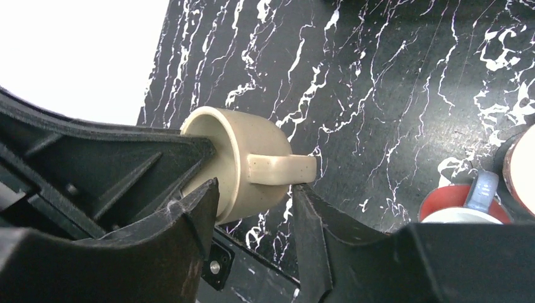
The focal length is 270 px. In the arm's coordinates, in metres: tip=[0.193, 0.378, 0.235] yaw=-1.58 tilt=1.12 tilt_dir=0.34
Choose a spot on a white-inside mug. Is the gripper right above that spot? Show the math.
White-inside mug: at (255, 166)
Spot straight below the gripper: (253, 186)
Gap right in the image ~ 0.014 m
Gap up in the image ~ 0.009 m
Image right, in the arm's axes = (cos(yaw), sin(yaw)) = (cos(-1.58), sin(-1.58)) = (-0.009, -1.000)
Image up, in the arm's axes = (-sin(yaw), cos(yaw)) = (1.000, -0.009)
Move = gap right * image right + gap up * image up = 0.014 * (-0.009, -1.000) + 0.009 * (1.000, -0.009) = (0.009, -0.014) m
New position = tip + move = (0.193, 0.378) + (0.009, -0.014) = (0.202, 0.364) m
Length of the move = sqrt(0.009**2 + (-0.014)**2) = 0.017 m
Lined up (within 0.02 m)? 0.017 < 0.02, so yes
